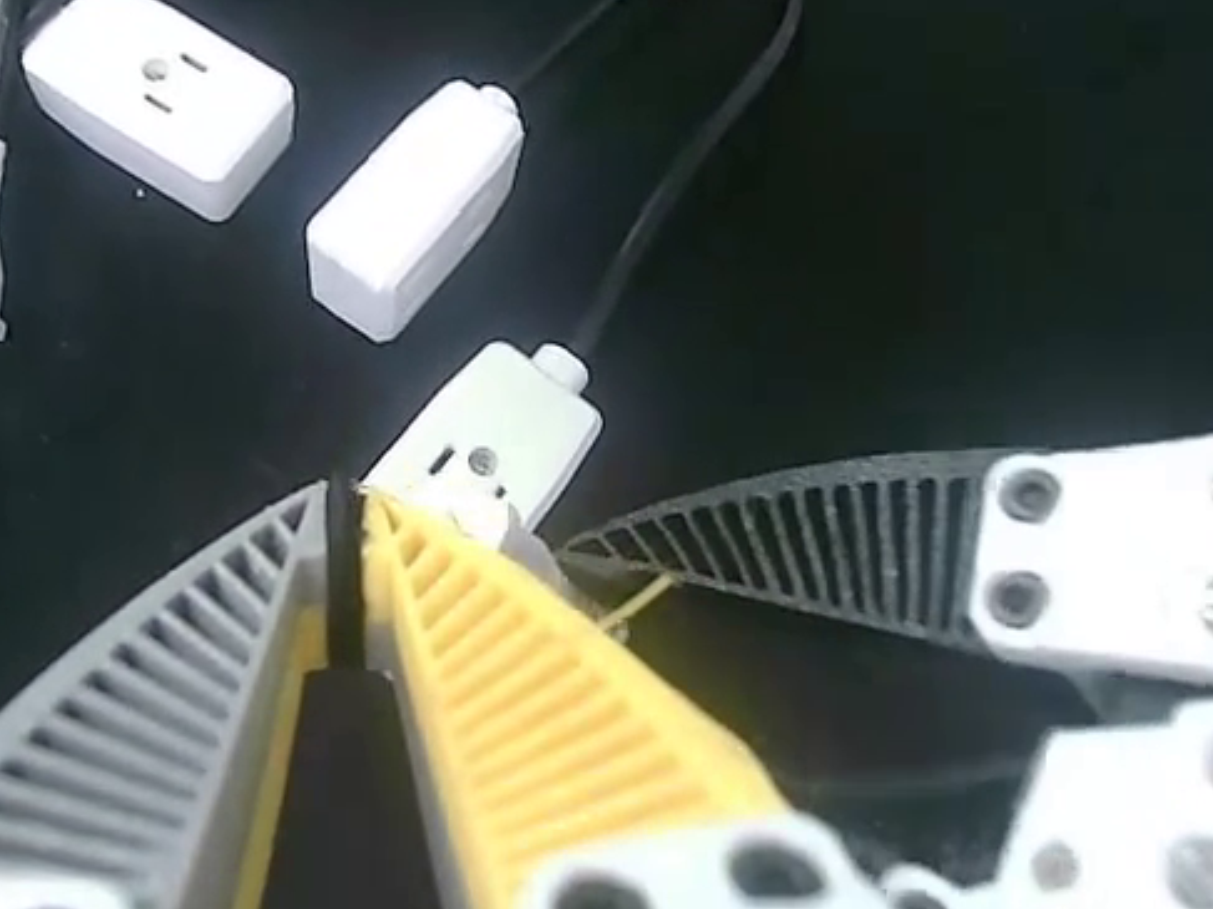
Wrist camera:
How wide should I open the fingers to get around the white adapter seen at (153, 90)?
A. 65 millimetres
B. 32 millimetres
B
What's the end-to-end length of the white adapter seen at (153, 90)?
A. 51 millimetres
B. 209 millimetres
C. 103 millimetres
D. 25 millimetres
A
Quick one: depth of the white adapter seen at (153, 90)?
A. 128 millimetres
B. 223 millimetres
B
